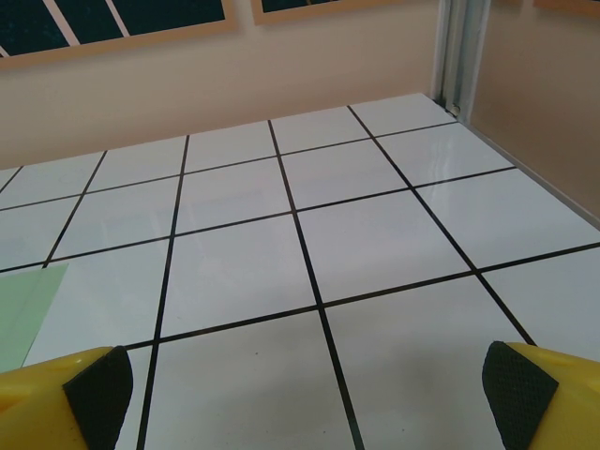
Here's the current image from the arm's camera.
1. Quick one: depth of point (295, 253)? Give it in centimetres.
Somewhere near 26.5 cm.
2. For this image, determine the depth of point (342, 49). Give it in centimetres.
44.5 cm from the camera.
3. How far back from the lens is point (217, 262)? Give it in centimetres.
Close to 26.8 cm.
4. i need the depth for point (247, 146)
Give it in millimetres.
Roughly 405 mm from the viewpoint.
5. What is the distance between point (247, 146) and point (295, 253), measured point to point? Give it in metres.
Looks like 0.185 m.
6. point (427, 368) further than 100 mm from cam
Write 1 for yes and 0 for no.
1
